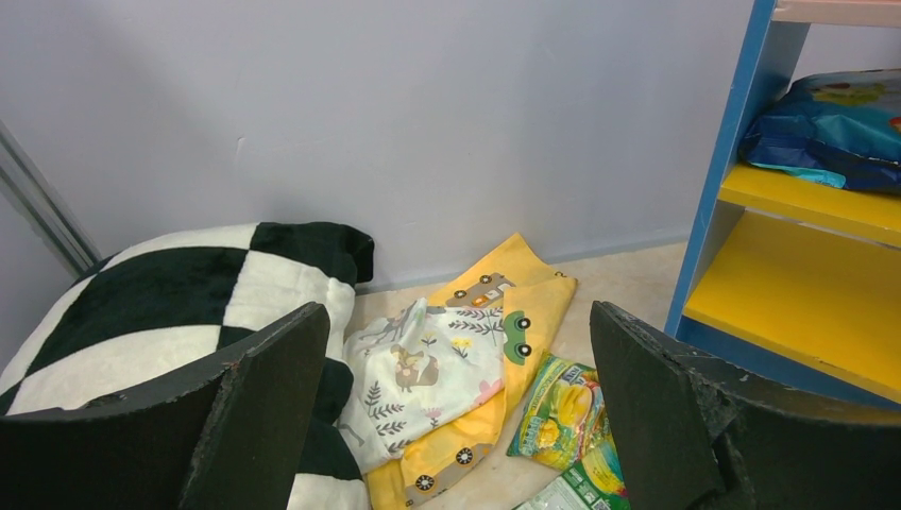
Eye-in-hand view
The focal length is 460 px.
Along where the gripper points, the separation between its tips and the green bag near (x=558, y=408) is 11.2 centimeters.
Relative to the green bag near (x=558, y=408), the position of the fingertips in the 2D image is higher.
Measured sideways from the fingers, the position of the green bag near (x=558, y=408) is 10.8 centimeters right.
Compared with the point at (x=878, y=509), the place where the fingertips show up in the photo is higher.
